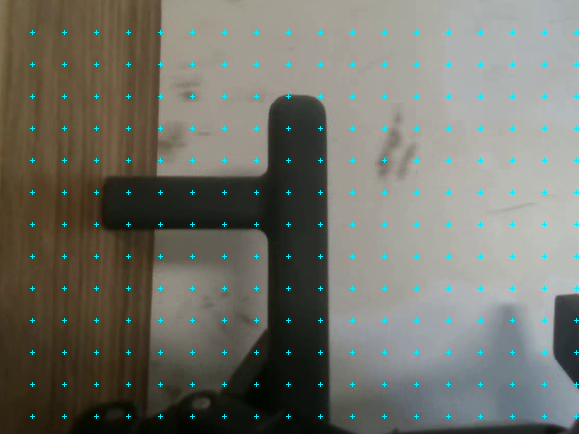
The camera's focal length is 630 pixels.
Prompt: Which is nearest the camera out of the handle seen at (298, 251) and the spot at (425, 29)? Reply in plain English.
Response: Weighing the handle seen at (298, 251) against the spot at (425, 29) for camera distance, the nearer is the handle seen at (298, 251).

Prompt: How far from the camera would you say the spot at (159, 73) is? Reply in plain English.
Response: The photo places the spot at (159, 73) at a depth of 23.1 cm.

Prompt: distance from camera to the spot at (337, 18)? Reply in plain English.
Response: Measured from the camera, the spot at (337, 18) is 23.2 cm away.

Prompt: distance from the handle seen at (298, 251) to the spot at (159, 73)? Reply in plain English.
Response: The direct distance between the handle seen at (298, 251) and the spot at (159, 73) works out to 11.9 cm.

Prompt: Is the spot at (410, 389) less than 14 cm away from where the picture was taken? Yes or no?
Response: no

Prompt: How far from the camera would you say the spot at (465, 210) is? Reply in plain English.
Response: The scene depth at the spot at (465, 210) is 22.1 cm.

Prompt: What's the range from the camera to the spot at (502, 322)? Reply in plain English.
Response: The photo places the spot at (502, 322) at a depth of 21.5 cm.

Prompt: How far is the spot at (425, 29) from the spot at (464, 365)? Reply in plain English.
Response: Measured in 3D, the distance from the spot at (425, 29) to the spot at (464, 365) is 12.1 cm.

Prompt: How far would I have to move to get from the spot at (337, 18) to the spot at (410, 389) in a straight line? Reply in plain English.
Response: The 3D distance between the spot at (337, 18) and the spot at (410, 389) comes to 13.5 cm.

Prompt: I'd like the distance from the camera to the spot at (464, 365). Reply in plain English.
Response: From the lens, the spot at (464, 365) is about 21.4 cm away.

